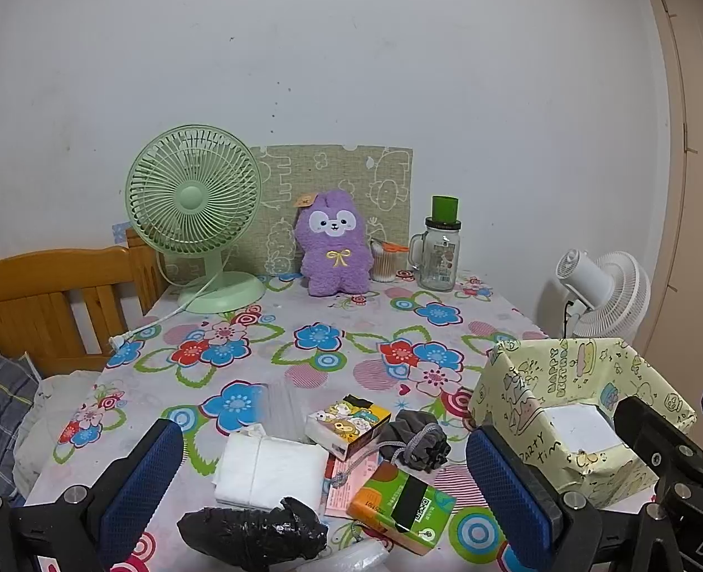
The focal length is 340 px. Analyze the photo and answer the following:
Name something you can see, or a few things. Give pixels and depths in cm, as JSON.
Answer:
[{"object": "purple plush", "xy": [333, 244], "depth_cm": 64.4}, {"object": "green tissue pack", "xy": [403, 506], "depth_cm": 21.3}, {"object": "grey drawstring pouch", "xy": [417, 440], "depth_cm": 27.4}, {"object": "green fan", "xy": [193, 214], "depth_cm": 46.8}, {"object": "wooden bed headboard", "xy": [34, 303], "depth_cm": 61.2}, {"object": "white folded cloth", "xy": [268, 473], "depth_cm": 24.3}]

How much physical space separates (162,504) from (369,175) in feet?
2.288

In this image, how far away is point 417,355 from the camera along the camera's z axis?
46.6cm

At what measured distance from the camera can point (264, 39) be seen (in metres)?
0.576

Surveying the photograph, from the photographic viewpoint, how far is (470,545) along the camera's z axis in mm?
201

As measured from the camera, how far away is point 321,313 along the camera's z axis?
583mm

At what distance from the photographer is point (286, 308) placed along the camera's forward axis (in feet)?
1.956

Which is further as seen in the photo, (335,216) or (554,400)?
(335,216)

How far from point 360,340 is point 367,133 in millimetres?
457

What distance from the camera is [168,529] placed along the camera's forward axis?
196mm

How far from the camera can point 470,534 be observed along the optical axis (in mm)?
211

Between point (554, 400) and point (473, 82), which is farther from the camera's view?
point (473, 82)

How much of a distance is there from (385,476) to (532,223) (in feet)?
2.693

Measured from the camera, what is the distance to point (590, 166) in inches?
31.45

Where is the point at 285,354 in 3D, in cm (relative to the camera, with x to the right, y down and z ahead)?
(-9.0, 9.4, 46.0)

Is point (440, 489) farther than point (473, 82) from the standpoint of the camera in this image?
No

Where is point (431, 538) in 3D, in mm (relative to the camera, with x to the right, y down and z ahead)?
(61, 175, 190)

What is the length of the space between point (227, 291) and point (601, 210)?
42.61 inches
